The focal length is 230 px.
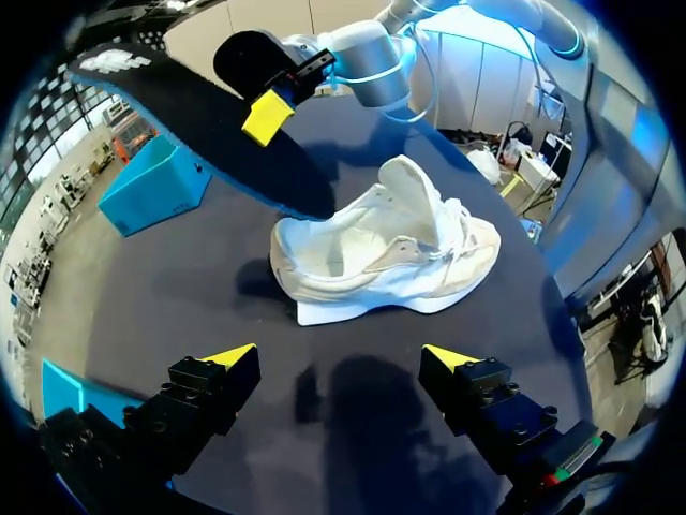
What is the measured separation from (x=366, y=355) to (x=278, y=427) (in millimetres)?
132

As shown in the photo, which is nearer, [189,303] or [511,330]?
[511,330]

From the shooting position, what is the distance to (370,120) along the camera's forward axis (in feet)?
1.96

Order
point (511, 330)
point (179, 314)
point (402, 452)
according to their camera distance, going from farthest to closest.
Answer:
point (179, 314) > point (511, 330) > point (402, 452)

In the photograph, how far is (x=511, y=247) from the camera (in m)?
0.30

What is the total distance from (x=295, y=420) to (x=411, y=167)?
26.8cm

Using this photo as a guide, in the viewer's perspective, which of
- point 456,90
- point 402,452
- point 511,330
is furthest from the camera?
point 456,90

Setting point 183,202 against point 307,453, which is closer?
point 307,453

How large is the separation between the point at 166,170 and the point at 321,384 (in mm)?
465

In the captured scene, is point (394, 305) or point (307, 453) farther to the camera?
point (394, 305)

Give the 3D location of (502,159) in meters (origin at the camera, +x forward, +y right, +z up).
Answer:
(1.683, 1.626, 1.044)

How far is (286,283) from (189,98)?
0.579 ft

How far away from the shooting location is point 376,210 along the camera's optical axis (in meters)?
0.23

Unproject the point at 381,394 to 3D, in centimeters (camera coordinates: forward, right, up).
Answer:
(21.1, 4.3, -14.0)

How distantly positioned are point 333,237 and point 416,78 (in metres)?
2.18

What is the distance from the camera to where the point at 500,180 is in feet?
5.18

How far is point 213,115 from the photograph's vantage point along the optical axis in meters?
0.09

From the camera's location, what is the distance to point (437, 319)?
253 mm

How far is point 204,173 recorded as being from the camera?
454mm

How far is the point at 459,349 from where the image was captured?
0.23 metres

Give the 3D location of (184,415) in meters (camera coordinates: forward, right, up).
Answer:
(0.042, -0.044, -0.044)

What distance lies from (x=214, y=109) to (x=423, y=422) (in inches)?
12.55

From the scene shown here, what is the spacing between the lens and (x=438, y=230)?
17.1 cm
